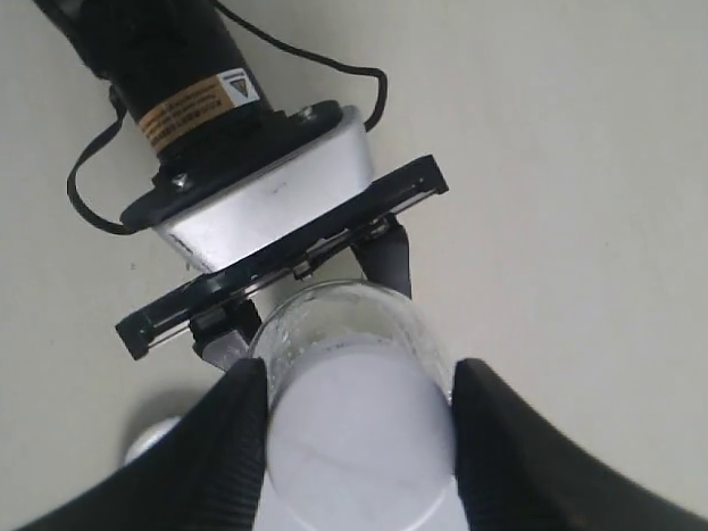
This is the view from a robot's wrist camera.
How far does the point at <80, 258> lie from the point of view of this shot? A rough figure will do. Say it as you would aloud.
Three hundred thirty-five millimetres.
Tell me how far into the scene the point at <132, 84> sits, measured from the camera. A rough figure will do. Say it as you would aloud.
Two hundred twenty-nine millimetres.
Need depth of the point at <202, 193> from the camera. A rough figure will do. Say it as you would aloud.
One hundred seventy-three millimetres.
